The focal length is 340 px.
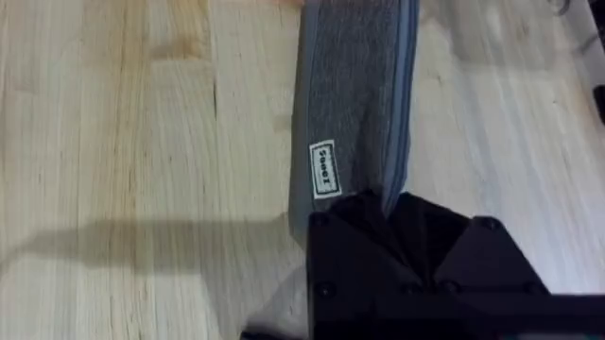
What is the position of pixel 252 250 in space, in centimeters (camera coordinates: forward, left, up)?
(24.6, 3.4, -5.5)

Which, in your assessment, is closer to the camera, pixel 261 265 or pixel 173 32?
pixel 261 265

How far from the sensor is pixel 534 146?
13.36 inches

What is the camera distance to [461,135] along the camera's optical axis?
0.319m

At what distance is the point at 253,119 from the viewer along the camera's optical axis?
10.60 inches

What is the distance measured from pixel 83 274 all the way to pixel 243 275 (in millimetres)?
100

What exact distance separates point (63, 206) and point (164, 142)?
0.244 ft

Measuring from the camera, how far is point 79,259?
0.217m

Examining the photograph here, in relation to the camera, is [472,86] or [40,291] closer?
[40,291]

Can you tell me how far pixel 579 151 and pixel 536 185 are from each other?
0.075 meters

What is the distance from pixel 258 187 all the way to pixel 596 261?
1.070 ft

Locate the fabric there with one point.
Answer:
(392, 170)

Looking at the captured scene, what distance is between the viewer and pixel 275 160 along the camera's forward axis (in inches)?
10.48

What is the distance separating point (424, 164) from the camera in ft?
0.988

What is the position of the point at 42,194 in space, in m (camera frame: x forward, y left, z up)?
(0.220, 0.165, -0.013)

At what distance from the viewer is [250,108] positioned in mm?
271

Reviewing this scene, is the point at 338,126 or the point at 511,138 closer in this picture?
the point at 338,126

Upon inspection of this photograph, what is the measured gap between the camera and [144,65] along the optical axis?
25.7 centimetres
